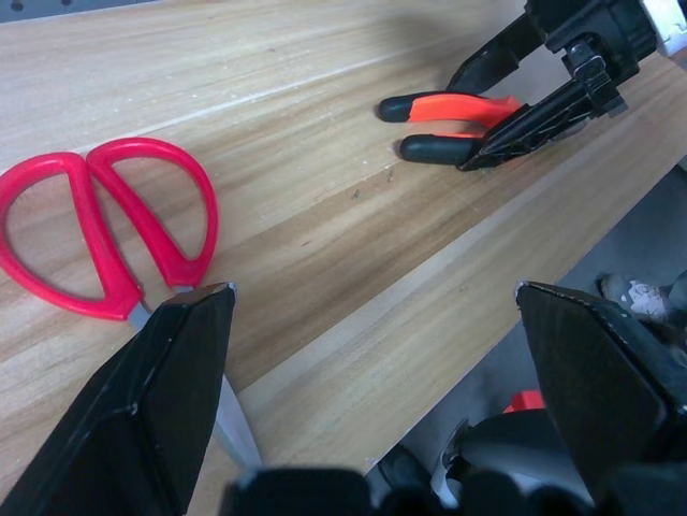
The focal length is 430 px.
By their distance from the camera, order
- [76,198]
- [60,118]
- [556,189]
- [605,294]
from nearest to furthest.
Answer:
[76,198], [60,118], [556,189], [605,294]

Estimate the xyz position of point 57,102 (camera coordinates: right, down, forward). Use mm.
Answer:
(-142, -78, 207)

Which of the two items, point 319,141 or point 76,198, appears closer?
point 76,198

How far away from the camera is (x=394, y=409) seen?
18.3 centimetres

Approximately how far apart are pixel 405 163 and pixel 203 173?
117 millimetres

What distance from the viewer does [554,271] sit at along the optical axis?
0.248 m

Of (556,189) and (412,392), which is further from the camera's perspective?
(556,189)

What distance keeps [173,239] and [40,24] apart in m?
0.152

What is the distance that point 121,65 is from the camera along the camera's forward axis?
9.04 inches

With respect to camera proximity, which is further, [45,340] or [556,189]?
[556,189]

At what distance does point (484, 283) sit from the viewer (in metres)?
0.229

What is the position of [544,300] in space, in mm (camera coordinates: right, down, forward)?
(45, 9, 94)

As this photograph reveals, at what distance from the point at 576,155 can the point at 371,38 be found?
17.3cm

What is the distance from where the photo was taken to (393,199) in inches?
9.40

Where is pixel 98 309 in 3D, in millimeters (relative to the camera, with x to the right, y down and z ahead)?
(-95, 19, 163)

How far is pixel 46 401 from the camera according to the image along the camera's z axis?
150 millimetres

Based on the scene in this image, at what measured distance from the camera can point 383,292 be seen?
0.684ft

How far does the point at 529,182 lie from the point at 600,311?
22.6 centimetres

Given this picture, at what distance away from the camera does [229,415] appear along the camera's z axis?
6.37 inches

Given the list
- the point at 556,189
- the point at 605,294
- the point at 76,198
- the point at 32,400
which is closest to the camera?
the point at 32,400

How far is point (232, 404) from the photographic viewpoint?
164mm

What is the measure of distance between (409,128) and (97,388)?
0.805 ft

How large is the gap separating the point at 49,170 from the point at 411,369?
184 millimetres
